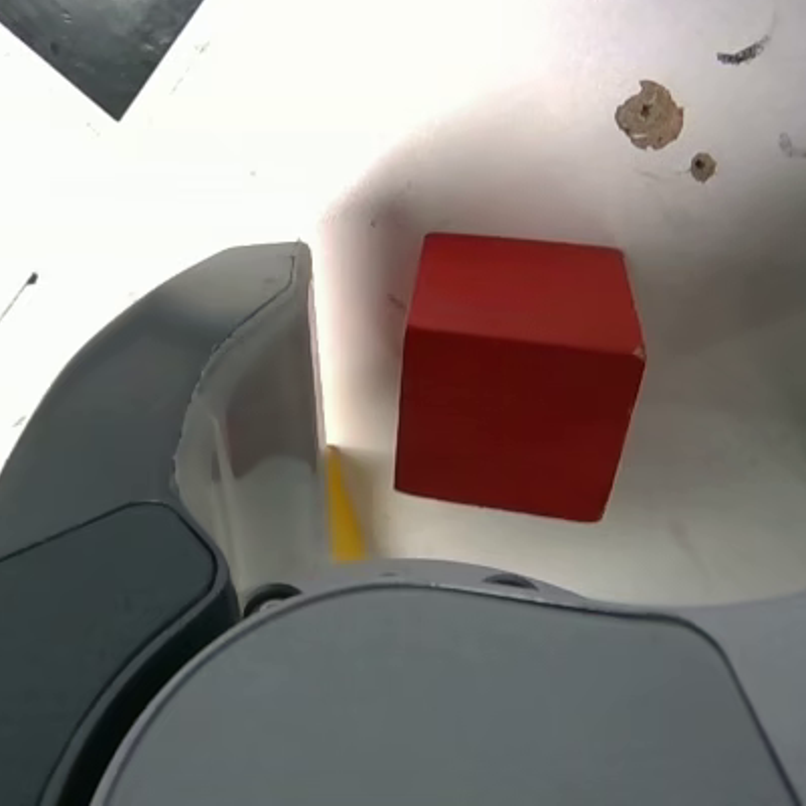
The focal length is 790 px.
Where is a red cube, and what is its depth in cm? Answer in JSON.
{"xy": [518, 373], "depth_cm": 13.6}
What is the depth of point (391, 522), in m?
0.219
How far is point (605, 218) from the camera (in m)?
0.158
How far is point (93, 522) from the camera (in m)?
0.074
